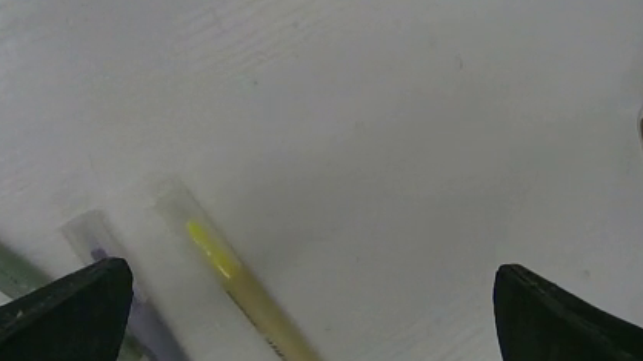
[INFO] end effector lateral offset to the yellow marker @ 239,283: Left: 3 cm
[INFO] the purple marker @ 88,234 separation from fingertips: 10 cm
[INFO] the yellow marker @ 239,283 depth from viewpoint: 23 cm
